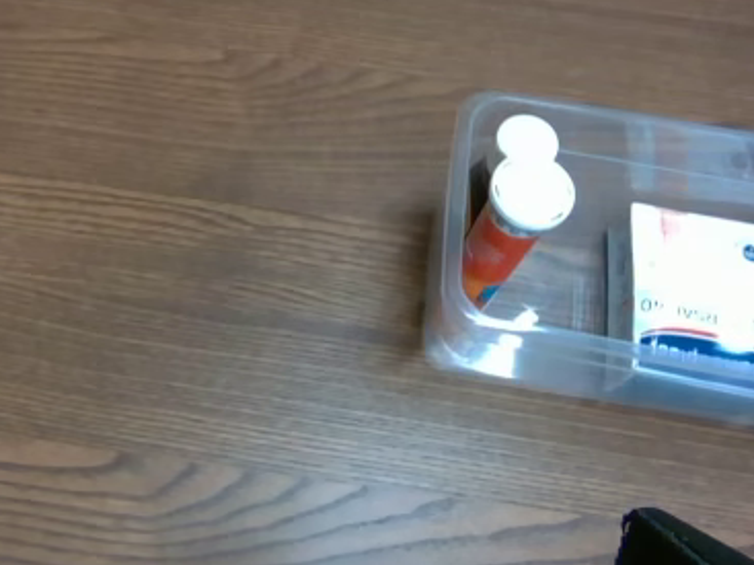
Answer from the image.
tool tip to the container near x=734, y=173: 370 mm.
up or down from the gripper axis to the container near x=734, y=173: Down.
